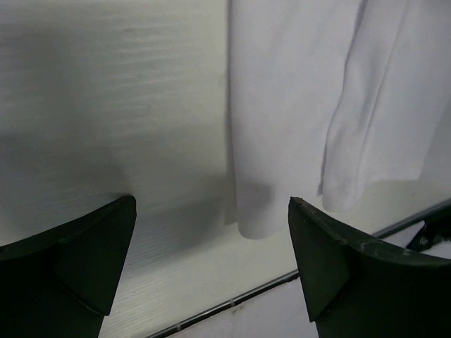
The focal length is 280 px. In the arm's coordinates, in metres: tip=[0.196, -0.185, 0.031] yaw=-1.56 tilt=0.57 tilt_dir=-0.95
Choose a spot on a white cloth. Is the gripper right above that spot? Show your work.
White cloth: pixel (340, 84)
Where the gripper would land: (195, 183)
Gap right in the picture ≈ 0.103 m
Gap up in the picture ≈ 0.047 m
Picture right, in the arm's axes = (cos(yaw), sin(yaw)) = (cos(-1.56), sin(-1.56)) = (0.011, -1.000)
Picture up, in the arm's axes = (-sin(yaw), cos(yaw)) = (1.000, 0.011)
Move = gap right × picture right + gap up × picture up = 0.103 × (0.011, -1.000) + 0.047 × (1.000, 0.011) = (0.048, -0.102) m
Target = tip + move = (0.196, -0.185) + (0.048, -0.102) = (0.244, -0.287) m
Length of the move = √(0.048² + (-0.102)²) = 0.113 m
Lined up (within 0.02 m)? 0.113 ≥ 0.02, so no
